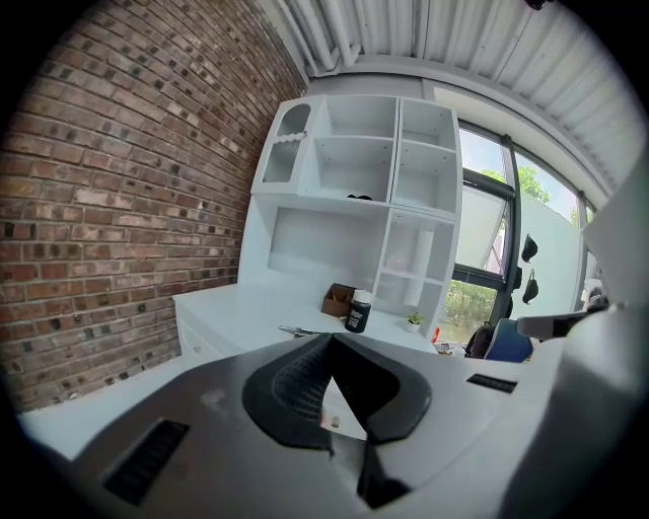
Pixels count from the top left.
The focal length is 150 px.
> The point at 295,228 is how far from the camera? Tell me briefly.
The point at 295,228 sits about 98.8 centimetres away.
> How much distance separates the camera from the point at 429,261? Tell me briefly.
69.5 centimetres.
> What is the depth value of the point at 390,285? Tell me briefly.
84.4 centimetres from the camera.
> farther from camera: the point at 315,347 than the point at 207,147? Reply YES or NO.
NO.
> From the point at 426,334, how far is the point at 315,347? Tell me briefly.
It's about 64.7 centimetres.
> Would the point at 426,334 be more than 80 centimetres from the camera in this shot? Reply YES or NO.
NO.
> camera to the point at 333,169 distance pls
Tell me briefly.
Maybe 85.3 centimetres.
